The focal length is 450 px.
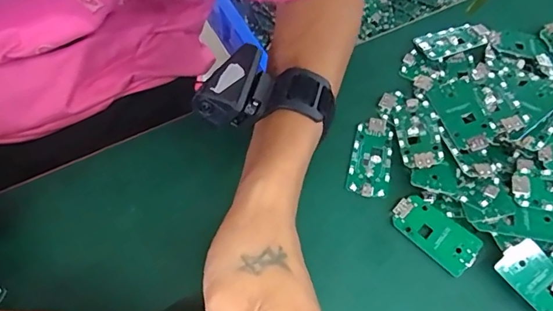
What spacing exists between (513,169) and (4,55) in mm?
422

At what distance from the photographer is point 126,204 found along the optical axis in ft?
1.079

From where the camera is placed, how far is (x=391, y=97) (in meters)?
0.366

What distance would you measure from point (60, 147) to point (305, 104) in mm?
285

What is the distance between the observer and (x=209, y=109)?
0.290 metres

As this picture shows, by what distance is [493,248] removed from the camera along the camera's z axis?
1.043ft

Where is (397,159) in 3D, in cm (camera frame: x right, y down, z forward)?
(9.3, 0.3, 34.8)

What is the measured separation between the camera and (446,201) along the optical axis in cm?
33.5

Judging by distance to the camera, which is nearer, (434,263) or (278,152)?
(278,152)

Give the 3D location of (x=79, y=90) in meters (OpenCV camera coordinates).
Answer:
(-0.186, -0.061, 0.426)

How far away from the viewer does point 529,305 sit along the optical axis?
0.304 meters

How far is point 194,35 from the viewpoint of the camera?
51.1 cm

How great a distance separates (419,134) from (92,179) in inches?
9.71

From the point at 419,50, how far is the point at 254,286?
25.9 cm

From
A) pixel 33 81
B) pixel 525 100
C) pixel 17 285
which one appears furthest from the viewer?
pixel 33 81

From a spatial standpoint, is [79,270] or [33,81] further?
[33,81]

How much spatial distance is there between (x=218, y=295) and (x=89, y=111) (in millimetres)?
274

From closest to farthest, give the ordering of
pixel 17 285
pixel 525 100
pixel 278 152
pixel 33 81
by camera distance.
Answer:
pixel 278 152
pixel 17 285
pixel 525 100
pixel 33 81

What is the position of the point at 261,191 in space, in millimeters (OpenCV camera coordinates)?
(-8, 20, 255)

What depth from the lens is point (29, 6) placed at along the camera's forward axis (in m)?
0.359

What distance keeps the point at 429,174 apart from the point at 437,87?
0.082m

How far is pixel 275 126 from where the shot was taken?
28.5 centimetres

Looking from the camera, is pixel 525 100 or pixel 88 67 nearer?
pixel 525 100
